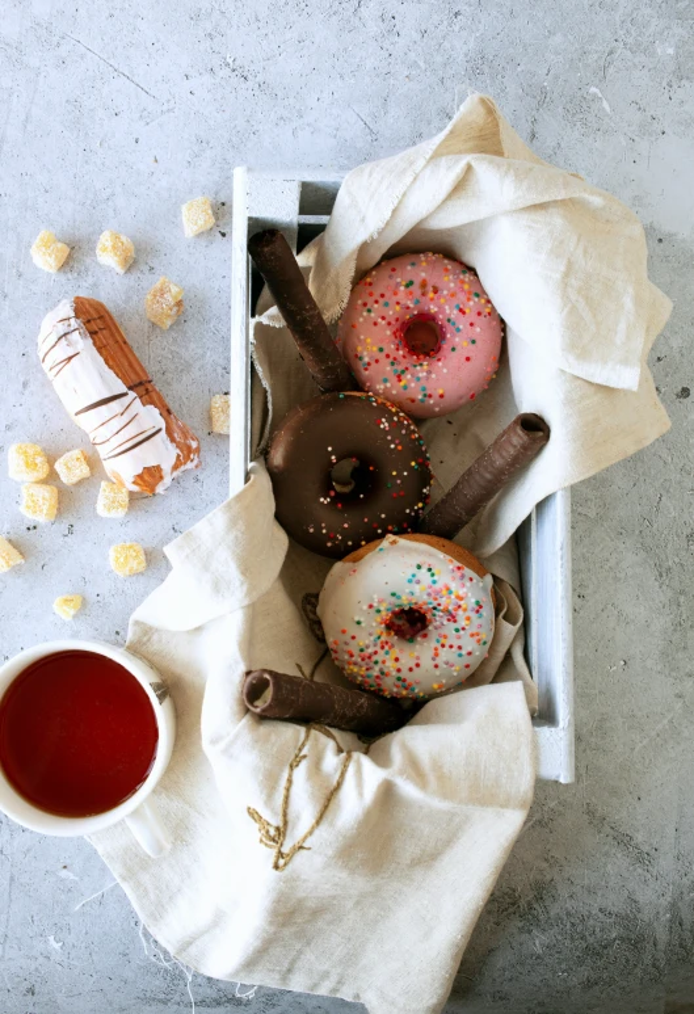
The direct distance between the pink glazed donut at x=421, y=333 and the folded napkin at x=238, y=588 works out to 6.5 inches.
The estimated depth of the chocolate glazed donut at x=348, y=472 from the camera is 28.7 inches.
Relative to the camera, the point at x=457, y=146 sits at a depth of 26.1 inches.
